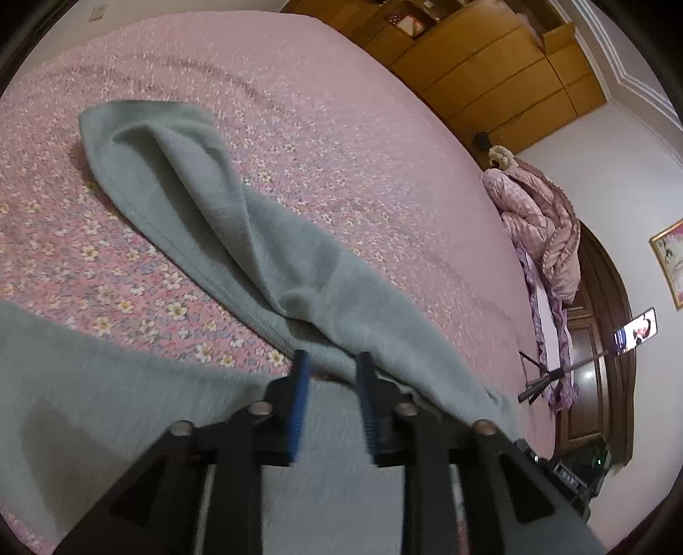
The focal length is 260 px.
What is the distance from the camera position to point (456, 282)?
13.93 inches

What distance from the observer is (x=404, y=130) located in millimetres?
507

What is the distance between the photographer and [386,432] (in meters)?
0.072

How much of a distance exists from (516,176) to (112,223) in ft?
4.753

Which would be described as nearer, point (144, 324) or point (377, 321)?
point (144, 324)

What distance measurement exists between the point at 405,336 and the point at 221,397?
0.151 metres

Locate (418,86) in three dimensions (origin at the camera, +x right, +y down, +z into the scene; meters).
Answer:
(0.790, -1.873, 1.764)

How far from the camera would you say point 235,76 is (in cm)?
22.7

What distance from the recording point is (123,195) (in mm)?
116

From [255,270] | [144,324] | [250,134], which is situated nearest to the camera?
[144,324]

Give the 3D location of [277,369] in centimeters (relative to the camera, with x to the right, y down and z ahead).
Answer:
(-3.4, 4.9, 15.7)

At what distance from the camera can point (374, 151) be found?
0.346 metres

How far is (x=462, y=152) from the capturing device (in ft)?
3.380

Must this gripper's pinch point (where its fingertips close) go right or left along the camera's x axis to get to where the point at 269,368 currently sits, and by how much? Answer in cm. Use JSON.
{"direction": "left", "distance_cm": 3.8}

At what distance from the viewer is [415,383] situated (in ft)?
0.676

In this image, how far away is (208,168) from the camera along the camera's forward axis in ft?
0.490

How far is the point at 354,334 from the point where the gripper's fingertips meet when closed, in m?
0.058

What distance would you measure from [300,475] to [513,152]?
3.043m

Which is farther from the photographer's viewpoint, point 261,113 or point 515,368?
point 515,368

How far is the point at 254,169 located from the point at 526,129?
2.915m

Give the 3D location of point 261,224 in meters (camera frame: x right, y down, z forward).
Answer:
(-0.048, -0.045, 0.171)

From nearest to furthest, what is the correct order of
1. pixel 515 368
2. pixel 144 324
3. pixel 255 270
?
pixel 144 324 → pixel 255 270 → pixel 515 368

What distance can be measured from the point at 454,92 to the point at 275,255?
2636mm

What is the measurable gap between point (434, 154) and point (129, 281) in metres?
0.708

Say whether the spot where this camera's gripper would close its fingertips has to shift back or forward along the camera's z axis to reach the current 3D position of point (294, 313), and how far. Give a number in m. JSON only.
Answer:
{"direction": "forward", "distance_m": 0.038}

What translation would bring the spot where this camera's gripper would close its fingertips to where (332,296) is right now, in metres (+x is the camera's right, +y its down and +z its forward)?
(0.001, -0.031, 0.055)

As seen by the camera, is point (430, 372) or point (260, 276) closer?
point (260, 276)
